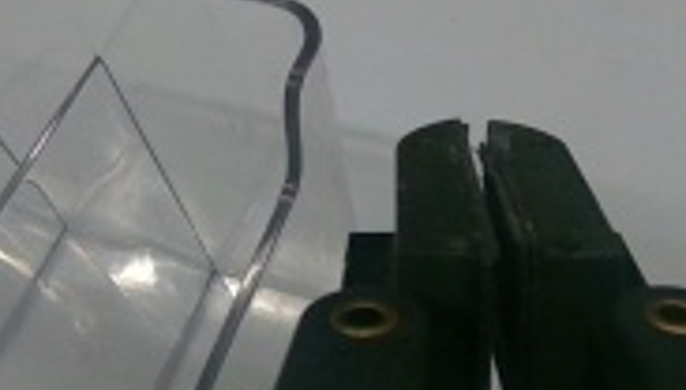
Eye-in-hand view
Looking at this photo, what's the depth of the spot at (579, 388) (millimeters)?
77 millimeters
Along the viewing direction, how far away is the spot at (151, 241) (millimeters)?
211 millimeters
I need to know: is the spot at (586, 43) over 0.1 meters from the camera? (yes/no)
yes
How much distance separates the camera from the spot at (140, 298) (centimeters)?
20.4 centimeters
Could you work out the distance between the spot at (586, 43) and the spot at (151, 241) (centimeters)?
13.1 centimeters
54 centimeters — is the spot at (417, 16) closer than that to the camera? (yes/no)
yes
